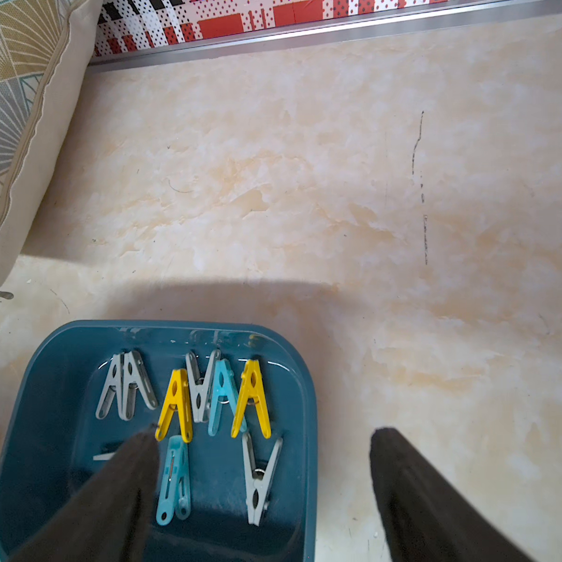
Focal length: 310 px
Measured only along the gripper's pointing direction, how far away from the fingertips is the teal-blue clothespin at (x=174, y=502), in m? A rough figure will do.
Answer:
~0.09 meters.
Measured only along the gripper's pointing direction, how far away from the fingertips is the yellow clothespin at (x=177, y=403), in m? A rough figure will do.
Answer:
~0.13 meters.
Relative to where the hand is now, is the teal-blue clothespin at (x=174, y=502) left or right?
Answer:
Left.
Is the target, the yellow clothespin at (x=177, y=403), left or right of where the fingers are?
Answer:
Left.
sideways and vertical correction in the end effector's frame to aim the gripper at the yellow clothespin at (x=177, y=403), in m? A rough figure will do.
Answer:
Left: 0.07 meters, down: 0.12 meters.
